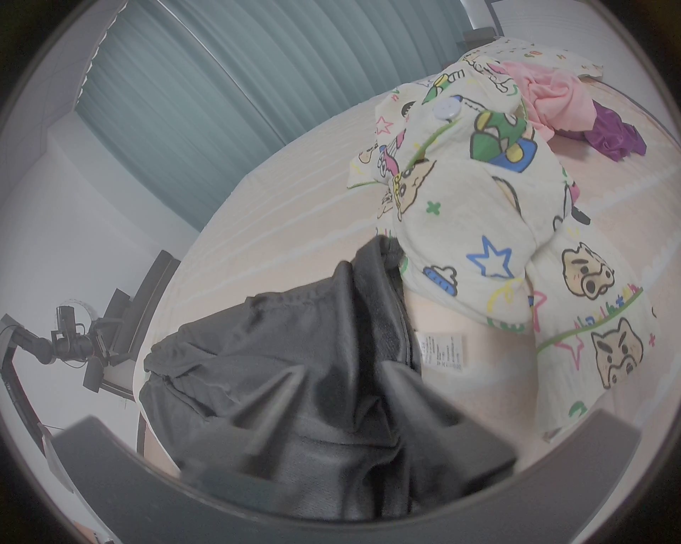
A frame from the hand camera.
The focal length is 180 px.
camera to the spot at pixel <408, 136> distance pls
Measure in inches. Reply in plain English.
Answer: In camera coordinates, the spot at pixel <408, 136> has a depth of 3.9 in.
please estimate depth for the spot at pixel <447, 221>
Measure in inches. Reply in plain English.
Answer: The range from the camera to the spot at pixel <447, 221> is 3.2 in.
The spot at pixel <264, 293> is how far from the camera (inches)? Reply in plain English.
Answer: Looking through the camera, the spot at pixel <264, 293> is about 8.0 in away.
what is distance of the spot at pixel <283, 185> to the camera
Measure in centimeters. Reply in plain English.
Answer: Along the camera's viewing axis, the spot at pixel <283, 185> is 42.5 cm out.
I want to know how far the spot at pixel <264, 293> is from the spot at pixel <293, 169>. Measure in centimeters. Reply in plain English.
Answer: distance from the spot at pixel <264, 293> to the spot at pixel <293, 169> is roughly 41.6 cm
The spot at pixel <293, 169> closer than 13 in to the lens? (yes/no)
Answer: No.
